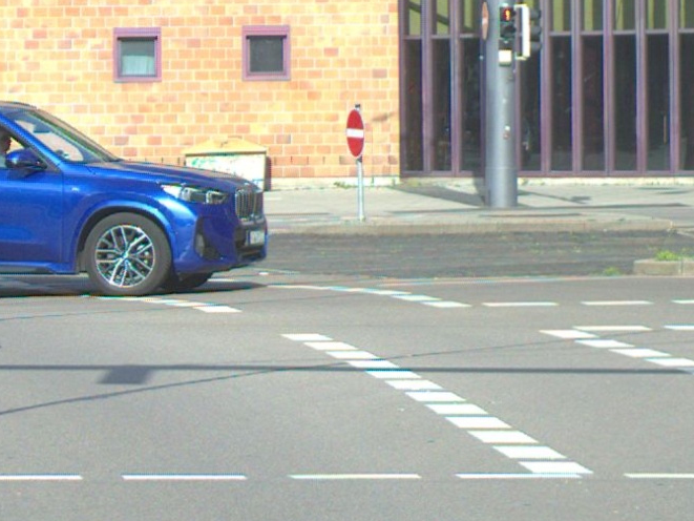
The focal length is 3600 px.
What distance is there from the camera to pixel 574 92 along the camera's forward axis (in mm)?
66066

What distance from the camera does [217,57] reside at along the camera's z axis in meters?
67.0

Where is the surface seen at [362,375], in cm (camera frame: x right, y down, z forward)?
(9, 65, 2049)

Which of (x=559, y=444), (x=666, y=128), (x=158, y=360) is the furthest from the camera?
(x=666, y=128)

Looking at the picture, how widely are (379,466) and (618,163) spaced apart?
50.4 metres

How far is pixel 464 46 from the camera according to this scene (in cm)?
6729

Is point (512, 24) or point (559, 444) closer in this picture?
point (559, 444)

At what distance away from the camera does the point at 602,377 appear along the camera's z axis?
2060cm

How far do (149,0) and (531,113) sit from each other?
10.6m

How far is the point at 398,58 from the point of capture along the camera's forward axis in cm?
6695

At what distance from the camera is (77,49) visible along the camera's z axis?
6696 cm

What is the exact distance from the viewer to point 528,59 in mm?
59026

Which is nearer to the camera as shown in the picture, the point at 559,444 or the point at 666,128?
the point at 559,444

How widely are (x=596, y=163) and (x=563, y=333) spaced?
42.4 metres

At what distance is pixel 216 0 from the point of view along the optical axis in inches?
2635

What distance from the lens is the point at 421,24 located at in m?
66.9

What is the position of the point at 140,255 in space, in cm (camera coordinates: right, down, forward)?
(-166, -4, 2896)

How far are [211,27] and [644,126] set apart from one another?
8.22 meters

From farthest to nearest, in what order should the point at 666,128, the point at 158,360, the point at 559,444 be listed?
the point at 666,128 > the point at 158,360 > the point at 559,444

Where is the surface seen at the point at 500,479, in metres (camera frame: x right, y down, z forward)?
(0.65, 0.92, 15.33)

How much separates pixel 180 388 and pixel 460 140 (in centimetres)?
4800

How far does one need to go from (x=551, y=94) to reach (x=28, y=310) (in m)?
40.6
